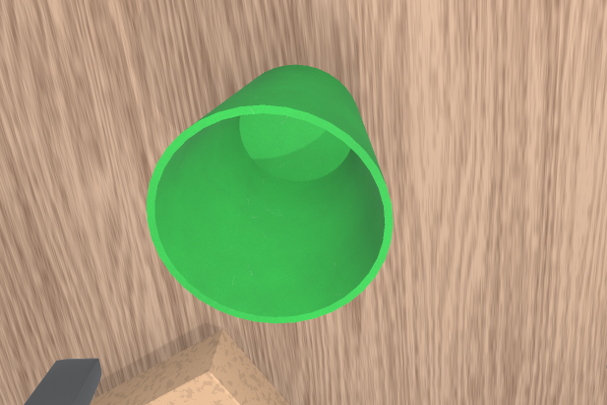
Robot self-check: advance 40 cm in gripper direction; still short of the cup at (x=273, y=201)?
no

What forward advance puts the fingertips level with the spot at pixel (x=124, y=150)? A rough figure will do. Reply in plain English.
Along the gripper's pointing direction, the spot at pixel (x=124, y=150) lies ahead of the fingertips by 22 cm.

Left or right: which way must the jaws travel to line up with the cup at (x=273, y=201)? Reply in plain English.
From the hand's current position, the cup at (x=273, y=201) is to the left.

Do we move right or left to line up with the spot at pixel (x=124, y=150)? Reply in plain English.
To bring the tool in line with the spot at pixel (x=124, y=150), nudge it left.

